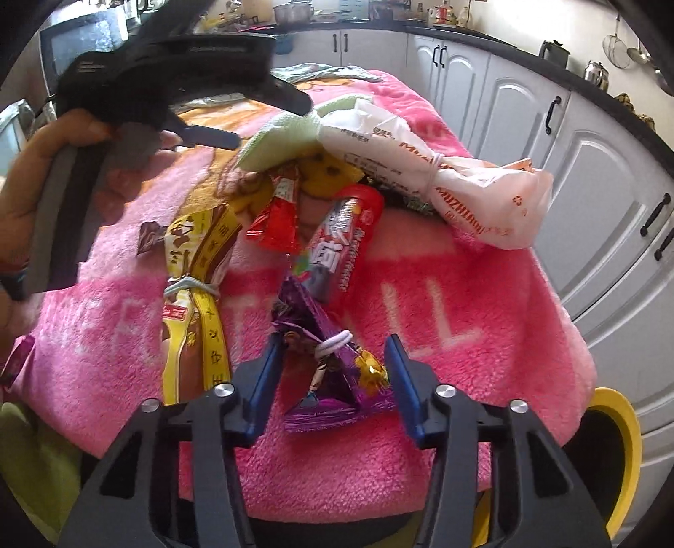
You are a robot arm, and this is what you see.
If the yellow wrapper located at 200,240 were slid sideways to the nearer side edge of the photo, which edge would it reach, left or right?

left

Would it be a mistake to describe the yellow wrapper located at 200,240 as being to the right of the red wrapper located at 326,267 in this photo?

yes

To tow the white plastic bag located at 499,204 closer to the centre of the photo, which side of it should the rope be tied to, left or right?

left

